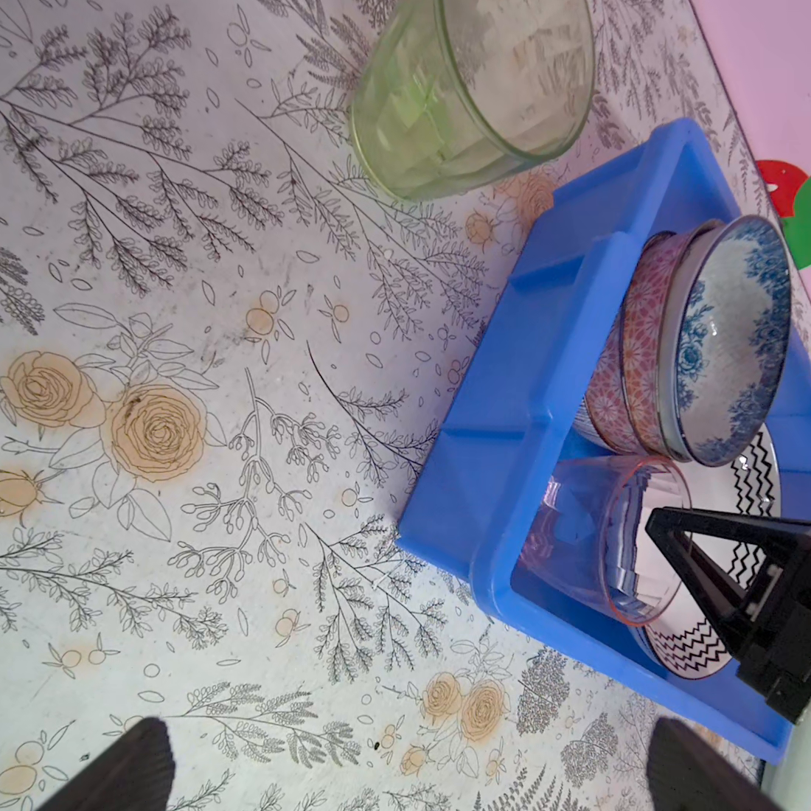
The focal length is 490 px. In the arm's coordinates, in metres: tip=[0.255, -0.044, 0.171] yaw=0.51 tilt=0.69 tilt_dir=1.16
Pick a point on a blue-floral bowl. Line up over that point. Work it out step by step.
Blue-floral bowl: pixel (731, 285)
Where the gripper would land: (210, 560)
Gap right in the image ≈ 0.264 m
Gap up in the image ≈ 0.133 m
Image right, in the arm's axes = (cos(yaw), sin(yaw)) = (cos(0.51), sin(0.51)) = (0.873, 0.488)
Image up, in the arm's axes = (-sin(yaw), cos(yaw)) = (-0.488, 0.873)
Move = gap right × image right + gap up × image up = 0.264 × (0.873, 0.488) + 0.133 × (-0.488, 0.873) = (0.166, 0.245) m
New position = tip + move = (0.255, -0.044) + (0.166, 0.245) = (0.421, 0.201) m
Distance to move = √(0.166² + 0.245²) = 0.296 m
Lined up before moving (within 0.02 m)? 0.296 ≥ 0.02, so no
